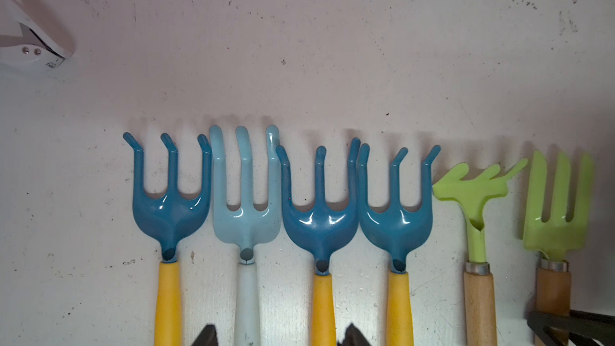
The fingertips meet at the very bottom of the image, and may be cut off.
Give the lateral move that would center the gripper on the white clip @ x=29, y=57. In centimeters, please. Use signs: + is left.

20.8

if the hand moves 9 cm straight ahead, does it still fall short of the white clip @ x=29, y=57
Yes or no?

yes

